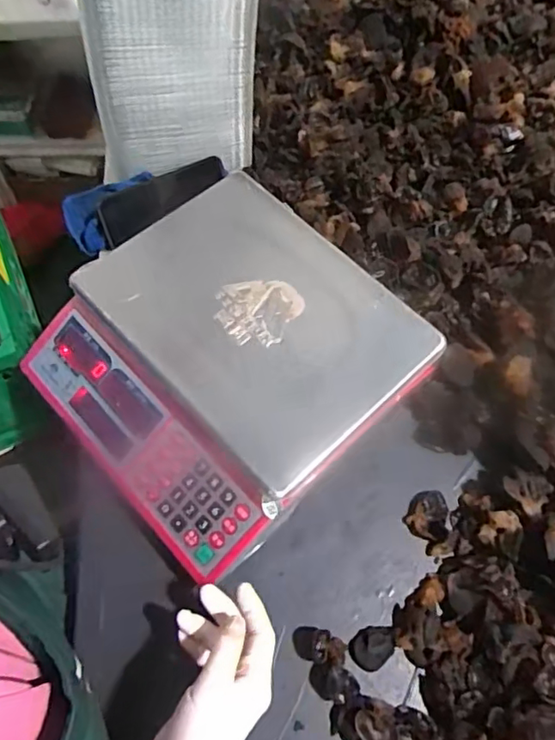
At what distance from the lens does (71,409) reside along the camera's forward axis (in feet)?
1.81

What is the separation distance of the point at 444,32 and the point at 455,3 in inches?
1.63

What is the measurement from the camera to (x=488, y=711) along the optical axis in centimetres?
45.6

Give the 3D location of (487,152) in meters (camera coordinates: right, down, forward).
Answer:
(0.253, -0.263, 0.676)

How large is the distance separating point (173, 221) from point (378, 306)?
0.738 ft

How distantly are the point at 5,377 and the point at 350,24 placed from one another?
2.124ft

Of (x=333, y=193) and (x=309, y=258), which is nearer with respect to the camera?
(x=309, y=258)

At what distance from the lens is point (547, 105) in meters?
0.68

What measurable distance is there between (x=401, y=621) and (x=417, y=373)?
22.3 centimetres

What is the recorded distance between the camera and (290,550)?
54.2 centimetres

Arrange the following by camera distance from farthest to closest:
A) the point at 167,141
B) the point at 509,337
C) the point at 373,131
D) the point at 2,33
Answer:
the point at 2,33 > the point at 373,131 > the point at 167,141 > the point at 509,337

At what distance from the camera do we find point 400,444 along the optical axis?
0.60m

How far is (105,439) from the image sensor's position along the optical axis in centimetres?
53.7

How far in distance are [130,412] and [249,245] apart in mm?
200

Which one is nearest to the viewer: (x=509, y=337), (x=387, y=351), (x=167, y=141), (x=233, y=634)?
(x=233, y=634)

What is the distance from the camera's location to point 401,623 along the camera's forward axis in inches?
19.68

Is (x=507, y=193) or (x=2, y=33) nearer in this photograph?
(x=507, y=193)

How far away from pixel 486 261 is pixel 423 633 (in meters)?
0.40

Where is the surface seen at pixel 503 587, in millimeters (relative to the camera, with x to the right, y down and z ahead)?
(200, 193, 497)

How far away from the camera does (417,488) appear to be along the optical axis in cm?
57.1

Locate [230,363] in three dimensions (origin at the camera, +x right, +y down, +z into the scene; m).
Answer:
(-0.043, -0.006, 0.511)

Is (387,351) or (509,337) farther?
(509,337)

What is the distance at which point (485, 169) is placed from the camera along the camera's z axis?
0.68 m
